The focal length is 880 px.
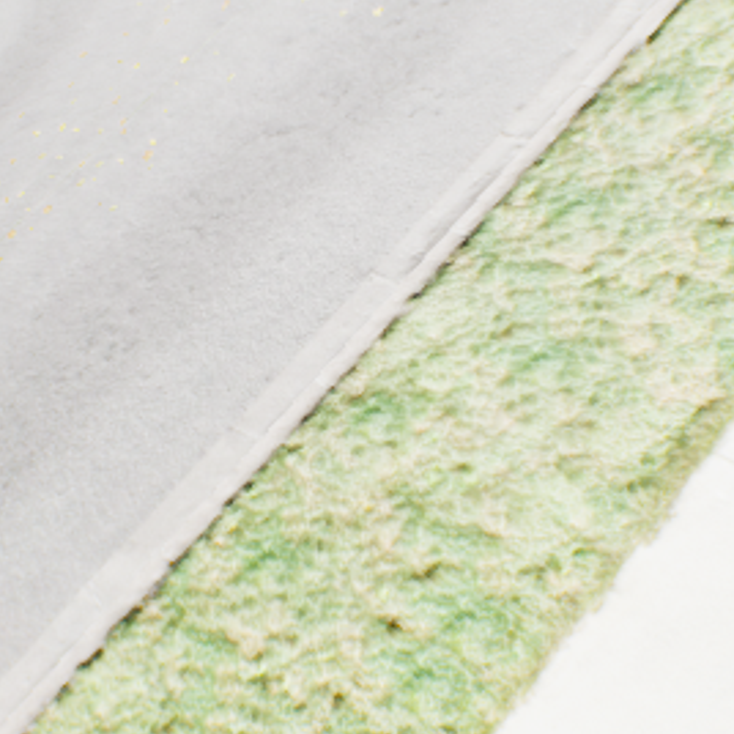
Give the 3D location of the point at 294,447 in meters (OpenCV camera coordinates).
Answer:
(-0.44, 0.44, 5.15)

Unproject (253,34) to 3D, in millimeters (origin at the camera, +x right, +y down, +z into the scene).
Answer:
(-1132, -3309, 8261)

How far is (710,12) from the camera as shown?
5607 millimetres

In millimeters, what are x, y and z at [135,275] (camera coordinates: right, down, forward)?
(-1880, -760, 6910)

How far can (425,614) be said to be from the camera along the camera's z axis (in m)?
4.29

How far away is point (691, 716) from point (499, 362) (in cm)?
188

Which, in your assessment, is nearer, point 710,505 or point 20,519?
point 710,505

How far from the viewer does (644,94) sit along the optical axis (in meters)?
5.47

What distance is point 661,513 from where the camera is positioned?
4093mm

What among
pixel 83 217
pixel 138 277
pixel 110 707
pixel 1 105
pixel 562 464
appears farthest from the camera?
pixel 1 105

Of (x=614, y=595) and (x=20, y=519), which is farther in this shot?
(x=20, y=519)

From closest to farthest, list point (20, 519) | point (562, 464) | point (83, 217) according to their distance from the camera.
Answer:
1. point (562, 464)
2. point (20, 519)
3. point (83, 217)

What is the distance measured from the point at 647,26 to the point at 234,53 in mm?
4079

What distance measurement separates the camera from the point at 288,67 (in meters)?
7.64

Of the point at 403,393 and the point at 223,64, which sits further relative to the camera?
the point at 223,64

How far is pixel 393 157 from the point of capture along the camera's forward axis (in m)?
6.35

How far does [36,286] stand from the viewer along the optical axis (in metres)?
7.44

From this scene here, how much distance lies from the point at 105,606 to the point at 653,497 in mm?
3142

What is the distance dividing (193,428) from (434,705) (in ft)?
7.98

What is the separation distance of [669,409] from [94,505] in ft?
11.7

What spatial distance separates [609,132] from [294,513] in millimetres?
2986

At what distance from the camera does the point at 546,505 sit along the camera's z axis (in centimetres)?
433

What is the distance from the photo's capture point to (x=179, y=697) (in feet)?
15.1
